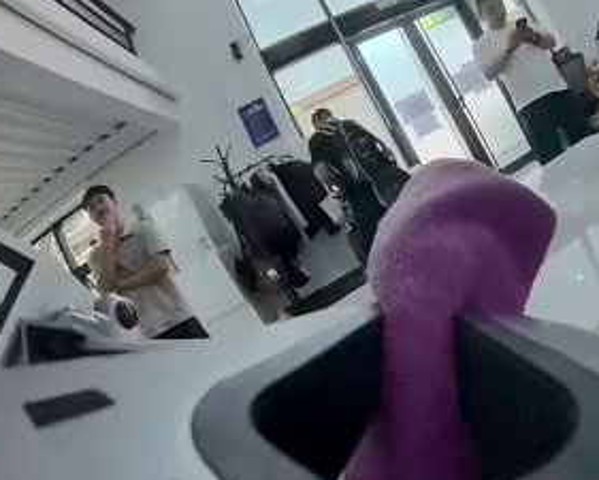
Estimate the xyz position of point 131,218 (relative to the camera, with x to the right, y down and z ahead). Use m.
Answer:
(-1.697, -0.147, 3.364)

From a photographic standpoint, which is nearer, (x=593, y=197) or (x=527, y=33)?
(x=593, y=197)

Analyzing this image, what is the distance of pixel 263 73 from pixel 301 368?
143.82 inches

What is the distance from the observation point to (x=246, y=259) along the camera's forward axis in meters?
3.12

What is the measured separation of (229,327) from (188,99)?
230.9 cm

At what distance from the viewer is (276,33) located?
3.37m

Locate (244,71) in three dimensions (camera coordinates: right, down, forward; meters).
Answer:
(-0.687, -1.741, 3.279)

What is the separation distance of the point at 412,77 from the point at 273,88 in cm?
162.6

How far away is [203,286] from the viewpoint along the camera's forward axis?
311.6cm

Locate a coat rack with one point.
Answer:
(273, 203)

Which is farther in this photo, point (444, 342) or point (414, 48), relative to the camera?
point (414, 48)

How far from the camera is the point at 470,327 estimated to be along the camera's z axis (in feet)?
0.29

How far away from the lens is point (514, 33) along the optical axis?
132.9 centimetres

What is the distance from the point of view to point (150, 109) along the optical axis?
2884mm

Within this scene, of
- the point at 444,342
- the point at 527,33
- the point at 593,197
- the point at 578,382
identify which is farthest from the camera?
the point at 527,33

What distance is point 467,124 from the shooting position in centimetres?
325.2

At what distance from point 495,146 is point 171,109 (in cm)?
372.4

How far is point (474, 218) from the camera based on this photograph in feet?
0.33

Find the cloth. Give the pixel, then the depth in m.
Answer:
(448, 289), 0.096 m
